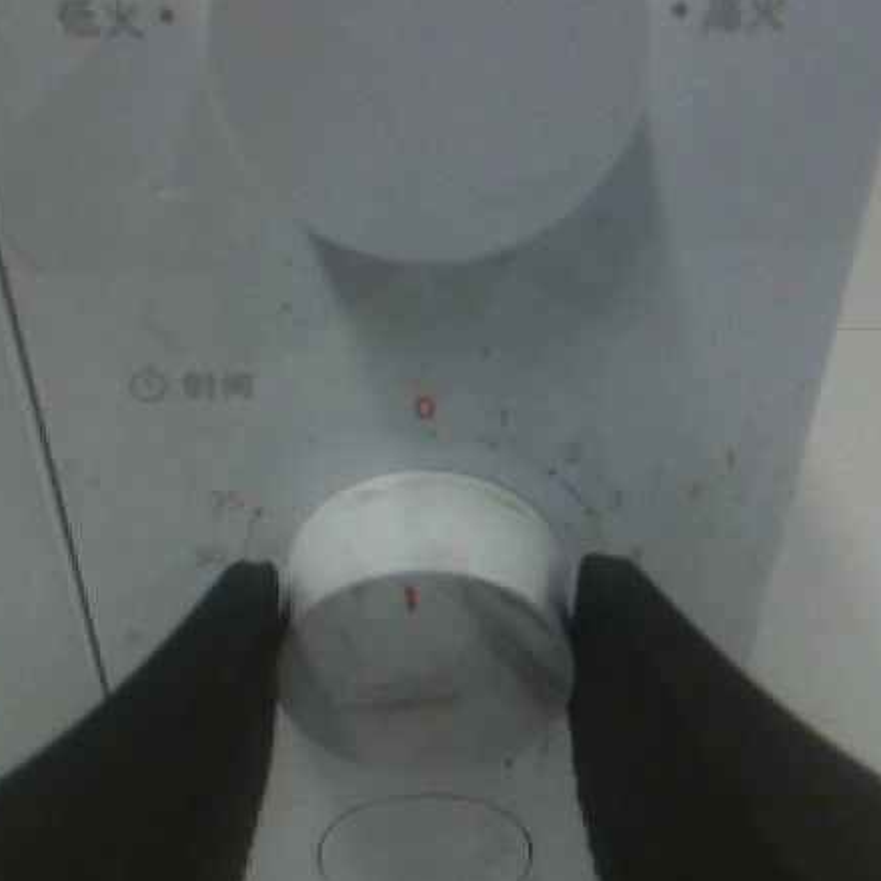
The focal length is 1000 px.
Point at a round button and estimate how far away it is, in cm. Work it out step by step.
Pixel: (425, 853)
Edges: (321, 841), (531, 841)
Size in pixels = 531 - 321 = 210 px
Real size ≈ 3.5 cm
Depth = focal length * real size / size in pixels = 1000 * 3.5 / 210 = 16.7 cm
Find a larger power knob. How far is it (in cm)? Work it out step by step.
Pixel: (431, 81)
Edges: (215, 98), (643, 98)
Size in pixels = 643 - 215 = 428 px
Real size ≈ 3.7 cm
Depth = focal length * real size / size in pixels = 1000 * 3.7 / 428 = 8.6 cm
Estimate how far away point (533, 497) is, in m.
0.13
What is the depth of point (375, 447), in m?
0.12
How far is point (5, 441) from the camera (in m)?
0.13
